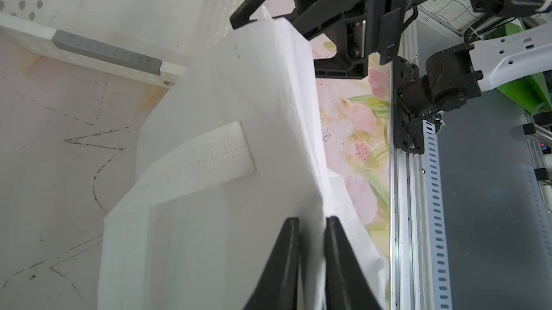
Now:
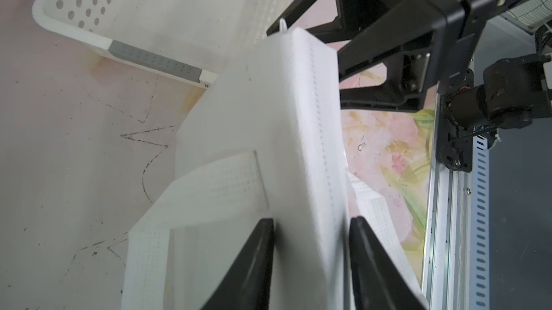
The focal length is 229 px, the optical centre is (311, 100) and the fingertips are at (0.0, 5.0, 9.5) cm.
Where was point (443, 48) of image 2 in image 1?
[375, 15]
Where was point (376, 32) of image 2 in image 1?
[322, 4]
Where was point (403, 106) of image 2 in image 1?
[351, 72]
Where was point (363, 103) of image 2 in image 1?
[318, 71]
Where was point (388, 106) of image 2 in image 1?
[339, 73]
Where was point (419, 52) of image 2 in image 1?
[357, 19]
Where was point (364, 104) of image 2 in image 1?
[319, 72]
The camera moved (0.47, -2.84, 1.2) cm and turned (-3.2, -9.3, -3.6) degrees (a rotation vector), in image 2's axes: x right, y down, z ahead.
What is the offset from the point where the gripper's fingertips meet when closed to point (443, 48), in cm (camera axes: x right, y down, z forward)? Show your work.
Match in image 1: (375, 15)
Lens distortion: small, but non-square pixels can throw off triangulation
Depth ≈ 11.1 cm
Right of the camera = (x - centre x) · depth / focal length = (443 - 311) · 11.1 / 229 = 6.4 cm
Down from the camera = (y - centre y) · depth / focal length = (48 - 100) · 11.1 / 229 = -2.5 cm
From the fingertips = (right, down, depth) - fingertips = (6.4, -2.5, 11.1) - (0.0, 5.0, 9.5) = (6.4, -7.5, 1.6) cm
Would closing now pinch that exact spot? no
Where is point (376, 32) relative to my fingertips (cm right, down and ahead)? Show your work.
Match in image 1: (322, 4)
Lens distortion: small
Without the rotation = (322, 4) rotated by (3.2, 9.3, 3.6) degrees = (367, -12)
Disparity in y = -12 - 32 = -44 px
Pixels from centre = -12 - 100 = -112 px
Depth = (focal length · move down - pixels from centre · move ahead) / disparity = (229 · (-2.84) - (-112) · 1.2) / (-44) = (-650.36 - (-134.4)) / (-44) = -515.96 / (-44) = 11.7 cm
Right of the camera ≈ 3.3 cm
Down from the camera ≈ -3.3 cm
From the fingertips = (right, down, depth) - fingertips = (3.3, -3.3, 11.7) - (0.0, 5.0, 9.5) = (3.3, -8.3, 2.2) cm
Would closing now pinch that exact spot? no
